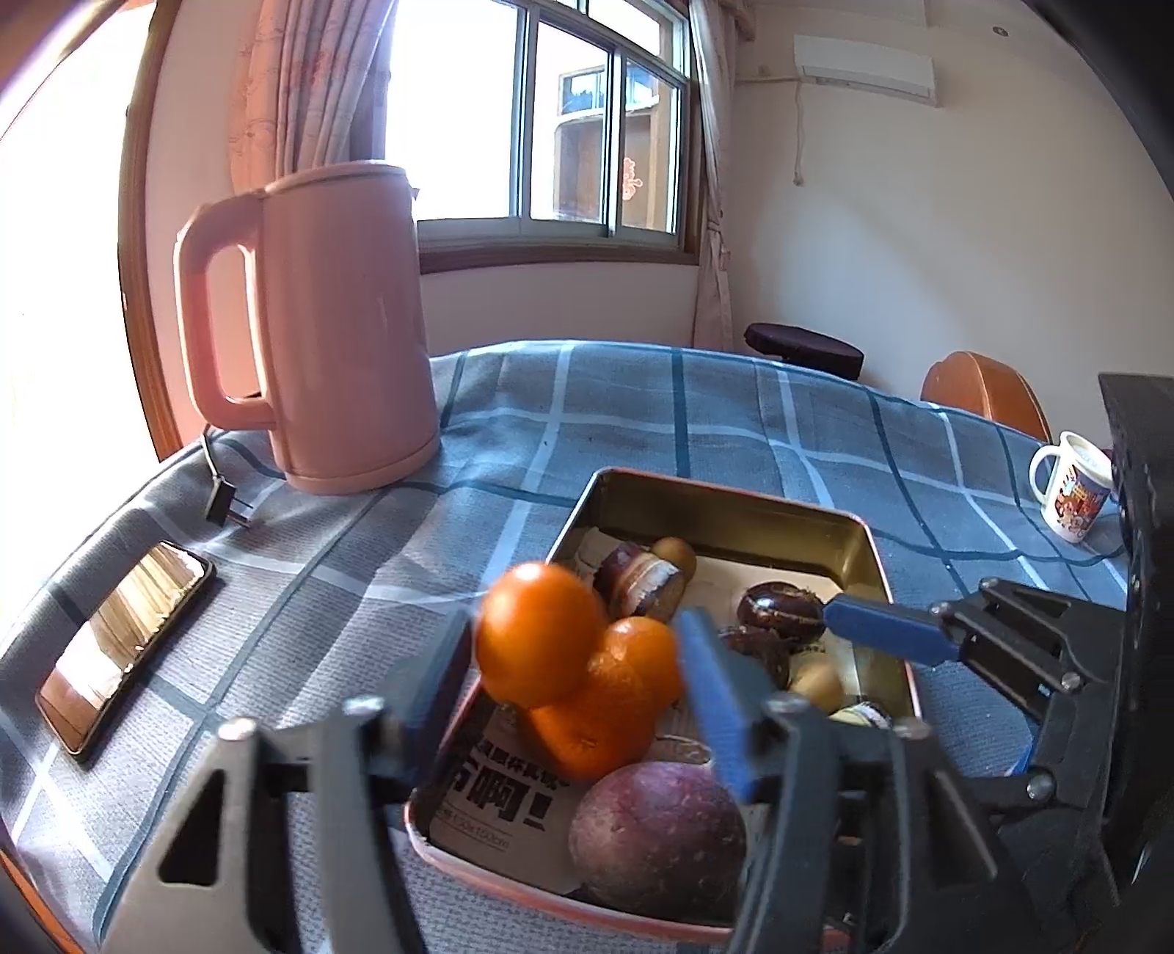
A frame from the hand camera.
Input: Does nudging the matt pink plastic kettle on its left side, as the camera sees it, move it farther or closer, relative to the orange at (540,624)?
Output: closer
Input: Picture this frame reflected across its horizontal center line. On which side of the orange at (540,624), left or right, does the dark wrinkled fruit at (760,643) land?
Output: right
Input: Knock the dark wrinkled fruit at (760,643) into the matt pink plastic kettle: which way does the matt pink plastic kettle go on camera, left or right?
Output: left
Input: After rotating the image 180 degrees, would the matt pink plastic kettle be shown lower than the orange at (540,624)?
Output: yes
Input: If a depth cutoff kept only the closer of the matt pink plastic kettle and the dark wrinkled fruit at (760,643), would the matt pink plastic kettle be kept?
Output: no
